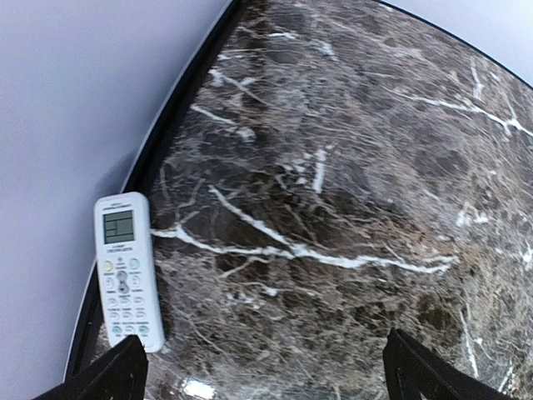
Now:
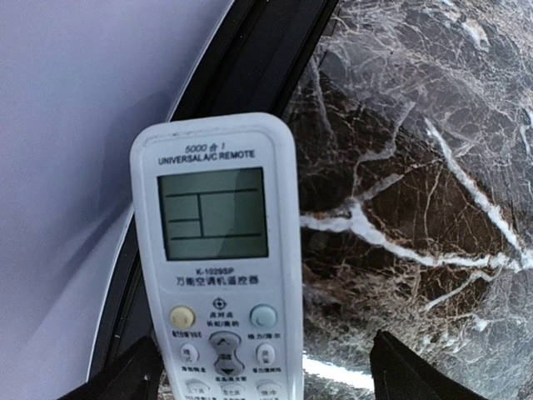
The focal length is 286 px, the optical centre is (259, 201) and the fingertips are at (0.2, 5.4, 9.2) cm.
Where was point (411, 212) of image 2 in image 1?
[204, 226]
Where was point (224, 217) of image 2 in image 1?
[122, 228]
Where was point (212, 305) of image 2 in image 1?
[117, 260]
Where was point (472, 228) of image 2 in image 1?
[243, 233]
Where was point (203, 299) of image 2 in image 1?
[114, 258]
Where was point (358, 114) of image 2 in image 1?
[178, 188]
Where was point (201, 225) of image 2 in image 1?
[115, 231]
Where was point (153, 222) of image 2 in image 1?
[101, 230]
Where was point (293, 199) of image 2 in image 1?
[143, 221]
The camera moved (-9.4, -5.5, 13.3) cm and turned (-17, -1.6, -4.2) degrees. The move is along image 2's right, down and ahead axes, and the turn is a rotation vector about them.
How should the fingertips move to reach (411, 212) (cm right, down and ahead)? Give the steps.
In image 1: (204, 226)
Lens distortion: too large to triangulate
Estimated depth ≈ 9.6 cm
Right of the camera ≈ 5.7 cm
Down from the camera ≈ 0.4 cm
From the fingertips = (right, down, depth) − fingertips = (5.7, 0.4, 9.6) − (0.2, 5.4, 9.2) = (5.5, -5.0, 0.4) cm
Would the fingertips close on that exact spot? no
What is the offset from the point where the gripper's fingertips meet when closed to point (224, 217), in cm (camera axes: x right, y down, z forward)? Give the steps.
In image 1: (122, 228)
Lens distortion: too large to triangulate
Estimated depth ≈ 7.8 cm
Right of the camera = (x − centre x) × depth ÷ focal length = (224 − 259) × 7.8 ÷ 286 = -1.0 cm
Down from the camera = (y − centre y) × depth ÷ focal length = (217 − 201) × 7.8 ÷ 286 = 0.4 cm
From the fingertips = (right, down, depth) − fingertips = (-1.0, 0.4, 7.8) − (0.2, 5.4, 9.2) = (-1.2, -5.0, -1.4) cm
Would the fingertips close on that exact spot? no
